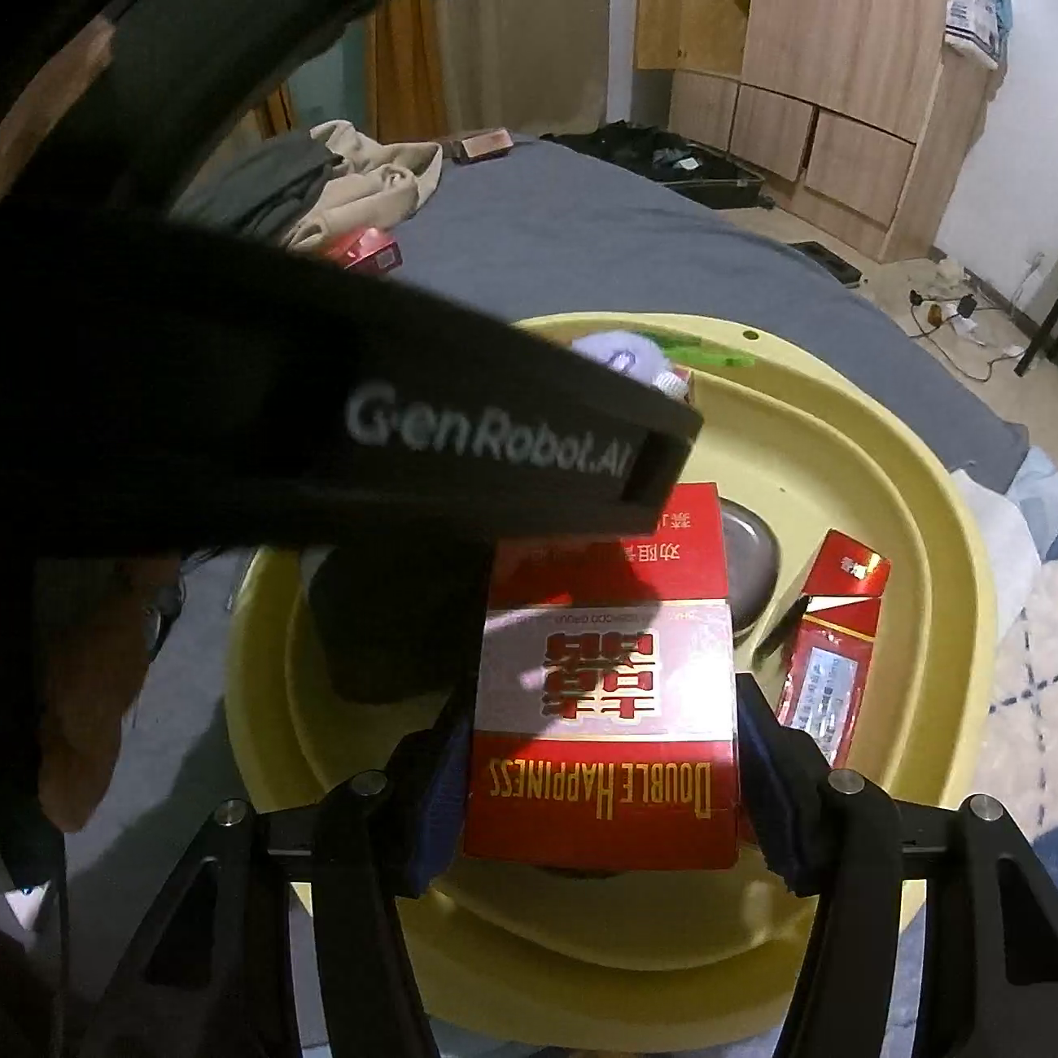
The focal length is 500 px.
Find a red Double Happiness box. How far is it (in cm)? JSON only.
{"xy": [606, 732], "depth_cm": 9.6}
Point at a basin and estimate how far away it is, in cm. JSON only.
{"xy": [924, 487], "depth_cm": 16.2}
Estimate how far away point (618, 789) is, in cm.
9.0
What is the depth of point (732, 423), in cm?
21.4
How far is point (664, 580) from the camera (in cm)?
11.1
